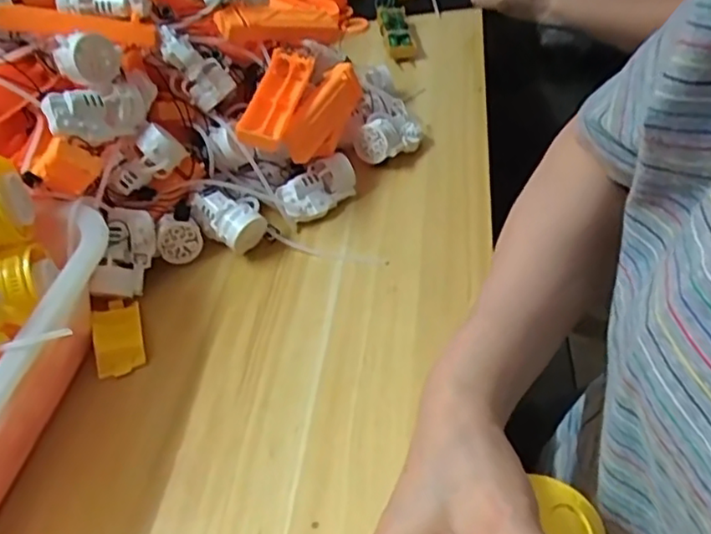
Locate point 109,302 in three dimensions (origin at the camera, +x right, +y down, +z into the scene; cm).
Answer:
(-18.4, 2.7, 48.4)

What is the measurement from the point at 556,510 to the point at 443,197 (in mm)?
323

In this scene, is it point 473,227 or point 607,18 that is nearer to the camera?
point 473,227

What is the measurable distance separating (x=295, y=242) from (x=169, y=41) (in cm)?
18.3

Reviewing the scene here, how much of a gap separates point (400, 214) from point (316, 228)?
7.1 centimetres

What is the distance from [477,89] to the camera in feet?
2.190

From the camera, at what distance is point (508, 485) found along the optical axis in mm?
244

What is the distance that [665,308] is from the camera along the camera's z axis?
246mm

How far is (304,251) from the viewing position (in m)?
0.516

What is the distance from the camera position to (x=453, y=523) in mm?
245

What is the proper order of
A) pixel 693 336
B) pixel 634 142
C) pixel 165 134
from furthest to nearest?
1. pixel 165 134
2. pixel 634 142
3. pixel 693 336

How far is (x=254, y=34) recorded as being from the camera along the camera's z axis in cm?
55.5

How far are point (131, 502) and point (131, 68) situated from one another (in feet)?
1.071

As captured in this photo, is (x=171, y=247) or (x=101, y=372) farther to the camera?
(x=171, y=247)

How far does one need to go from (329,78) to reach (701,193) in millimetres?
347

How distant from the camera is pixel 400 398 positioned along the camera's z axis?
16.00 inches

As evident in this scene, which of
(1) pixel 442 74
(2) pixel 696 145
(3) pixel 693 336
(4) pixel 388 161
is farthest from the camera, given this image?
(1) pixel 442 74

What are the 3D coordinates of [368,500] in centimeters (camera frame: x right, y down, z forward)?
(0.7, 12.8, 35.6)

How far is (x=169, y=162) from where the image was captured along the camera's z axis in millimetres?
494

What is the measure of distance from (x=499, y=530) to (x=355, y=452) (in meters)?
0.159

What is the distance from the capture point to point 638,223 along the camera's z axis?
0.311m

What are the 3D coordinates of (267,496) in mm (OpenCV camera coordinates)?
(-50, 129, 364)

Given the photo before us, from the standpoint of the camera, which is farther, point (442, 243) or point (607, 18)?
point (607, 18)
